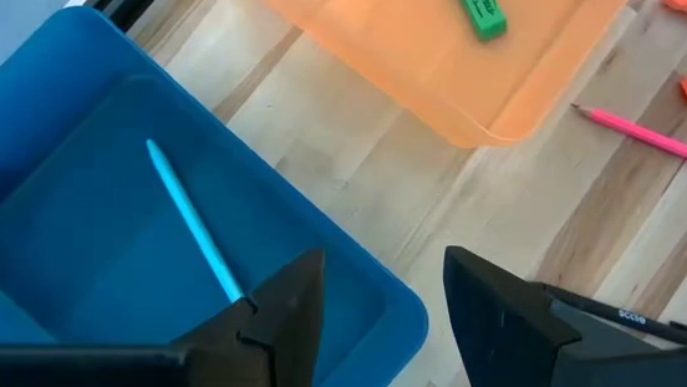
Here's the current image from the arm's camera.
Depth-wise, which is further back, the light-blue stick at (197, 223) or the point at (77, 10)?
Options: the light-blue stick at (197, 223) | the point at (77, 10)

the light-blue stick at (197, 223)

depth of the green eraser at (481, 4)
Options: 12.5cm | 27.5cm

27.5cm

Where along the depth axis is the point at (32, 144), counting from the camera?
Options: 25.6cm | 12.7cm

25.6cm

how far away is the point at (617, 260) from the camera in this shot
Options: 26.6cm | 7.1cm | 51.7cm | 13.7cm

26.6cm

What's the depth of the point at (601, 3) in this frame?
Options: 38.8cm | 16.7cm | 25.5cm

25.5cm

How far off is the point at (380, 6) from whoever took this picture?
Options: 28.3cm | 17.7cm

28.3cm

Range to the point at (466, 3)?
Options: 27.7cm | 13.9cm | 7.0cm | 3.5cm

27.7cm

